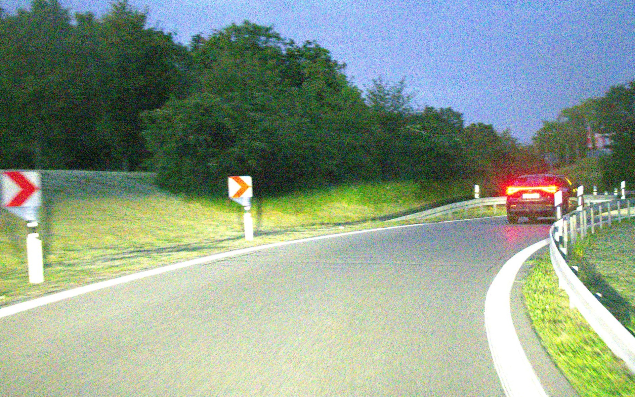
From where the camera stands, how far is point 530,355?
34.0ft

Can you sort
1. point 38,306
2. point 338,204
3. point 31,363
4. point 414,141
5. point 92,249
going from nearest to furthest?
point 31,363 → point 38,306 → point 92,249 → point 338,204 → point 414,141

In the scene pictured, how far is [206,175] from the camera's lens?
36355 millimetres

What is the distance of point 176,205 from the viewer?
34.4 m

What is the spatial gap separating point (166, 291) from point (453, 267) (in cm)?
648

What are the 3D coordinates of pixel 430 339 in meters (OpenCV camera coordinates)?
(1.15, 1.43, 11.28)

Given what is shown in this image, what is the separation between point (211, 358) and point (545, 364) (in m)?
2.92

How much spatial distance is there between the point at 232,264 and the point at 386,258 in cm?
336

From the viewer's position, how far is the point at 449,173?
53.7 m

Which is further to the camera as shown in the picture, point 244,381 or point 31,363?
point 31,363

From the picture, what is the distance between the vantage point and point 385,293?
1571 cm

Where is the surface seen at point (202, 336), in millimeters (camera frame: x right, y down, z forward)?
(-1117, 1394, 11205)

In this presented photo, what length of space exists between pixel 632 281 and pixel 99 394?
10.4 metres

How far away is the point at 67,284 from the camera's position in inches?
653

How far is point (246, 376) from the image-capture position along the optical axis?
897cm

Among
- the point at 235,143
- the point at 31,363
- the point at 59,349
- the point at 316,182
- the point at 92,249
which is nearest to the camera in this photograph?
the point at 31,363

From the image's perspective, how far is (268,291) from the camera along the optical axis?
52.2 ft

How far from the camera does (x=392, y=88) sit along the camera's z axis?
65.5 meters

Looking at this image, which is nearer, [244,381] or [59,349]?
[244,381]

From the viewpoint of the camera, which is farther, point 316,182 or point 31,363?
point 316,182

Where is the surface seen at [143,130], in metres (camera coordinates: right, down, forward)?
(-7.09, -2.63, 46.56)

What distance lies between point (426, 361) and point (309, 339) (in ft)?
5.37

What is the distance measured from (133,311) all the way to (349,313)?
2536 mm
